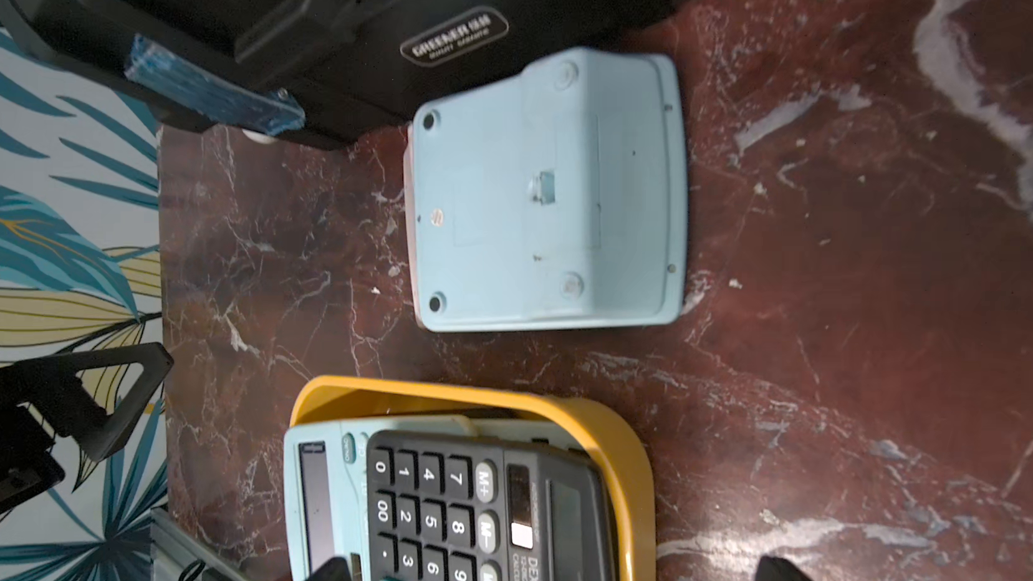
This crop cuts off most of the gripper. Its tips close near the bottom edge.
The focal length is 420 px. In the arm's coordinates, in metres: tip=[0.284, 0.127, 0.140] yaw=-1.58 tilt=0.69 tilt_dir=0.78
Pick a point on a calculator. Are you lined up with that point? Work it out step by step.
Calculator: pixel (489, 534)
Going straight down, the gripper lands at: (691, 450)
Gap right in the image: about -0.075 m
Gap up in the image: about -0.032 m
Image right, in the arm's axes = (cos(yaw), sin(yaw)) = (cos(-1.58), sin(-1.58)) = (-0.009, -1.000)
Image up, in the arm's axes = (-sin(yaw), cos(yaw)) = (1.000, -0.009)
Move = gap right * image right + gap up * image up = -0.075 * (-0.009, -1.000) + (-0.032) * (1.000, -0.009) = (-0.031, 0.075) m
New position = tip + move = (0.284, 0.127) + (-0.031, 0.075) = (0.253, 0.202) m
Distance to move = sqrt((-0.031)^2 + 0.075^2) = 0.081 m
Lined up (within 0.02 m)? 0.081 >= 0.02, so no
